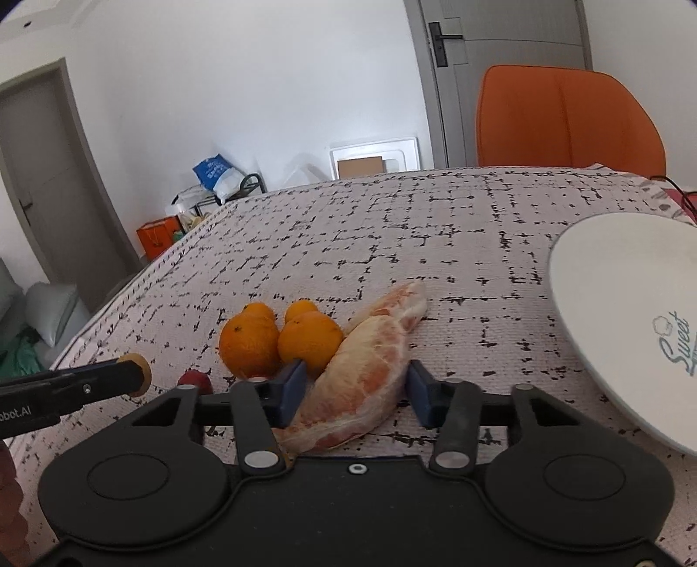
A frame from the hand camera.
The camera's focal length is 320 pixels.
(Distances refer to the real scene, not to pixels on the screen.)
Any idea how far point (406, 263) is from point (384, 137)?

1477 mm

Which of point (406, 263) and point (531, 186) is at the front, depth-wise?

Point (406, 263)

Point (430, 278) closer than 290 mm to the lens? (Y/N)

Y

